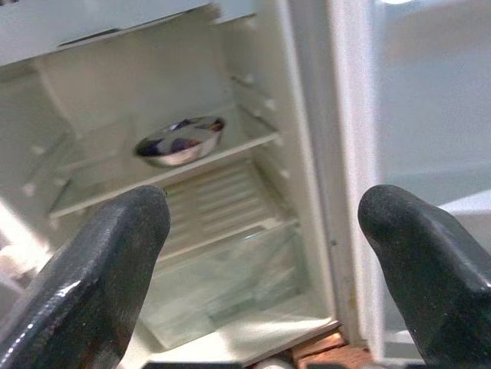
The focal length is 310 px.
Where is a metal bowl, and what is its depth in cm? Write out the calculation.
Pixel: (166, 151)
Edges: (141, 158), (224, 127)
Apparent span = √((224 − 141)² + (158 − 127)²) = 89 px
Actual span ≈ 14.1 cm
Depth = focal length × actual span / apparent span = 310 × 14.1 / 89 = 49.1 cm
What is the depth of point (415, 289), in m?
0.07
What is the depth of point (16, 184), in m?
0.43
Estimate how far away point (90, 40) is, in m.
0.39
